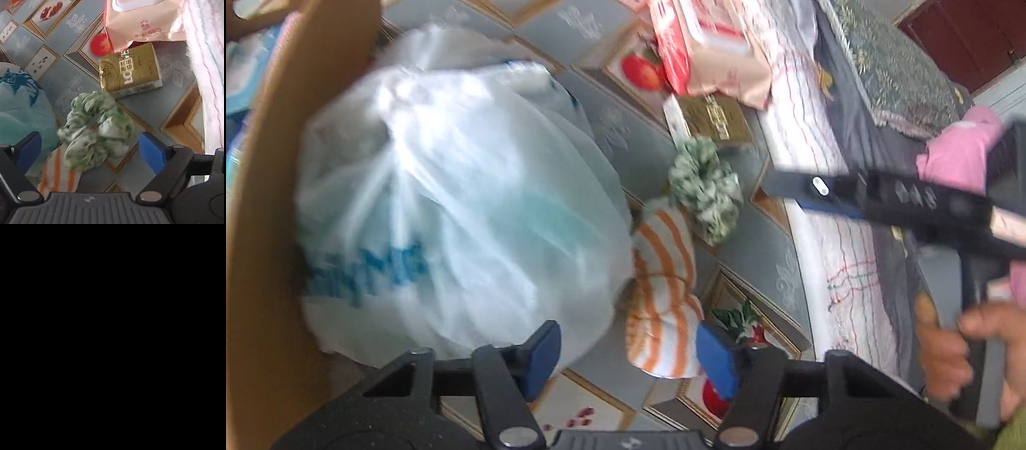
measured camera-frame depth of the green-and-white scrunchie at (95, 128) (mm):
226
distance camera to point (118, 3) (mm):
255
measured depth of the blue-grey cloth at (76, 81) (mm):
304
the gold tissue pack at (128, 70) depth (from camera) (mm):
242
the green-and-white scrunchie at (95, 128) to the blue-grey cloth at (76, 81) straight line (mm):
107
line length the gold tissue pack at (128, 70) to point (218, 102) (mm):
115
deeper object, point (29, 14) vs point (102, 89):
point (29, 14)
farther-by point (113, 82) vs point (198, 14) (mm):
57
